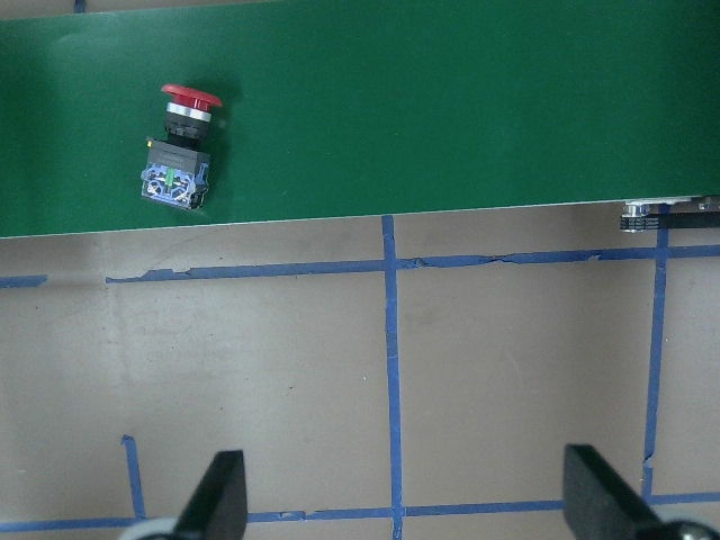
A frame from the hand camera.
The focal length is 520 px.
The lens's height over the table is 450 mm.
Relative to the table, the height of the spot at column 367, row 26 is 67 mm.
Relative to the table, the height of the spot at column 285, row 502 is 0 mm.
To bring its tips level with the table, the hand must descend 302 mm.
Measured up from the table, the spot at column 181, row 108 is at 77 mm.
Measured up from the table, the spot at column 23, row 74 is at 67 mm.
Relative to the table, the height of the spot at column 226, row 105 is 67 mm.
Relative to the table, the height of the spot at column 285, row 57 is 67 mm.
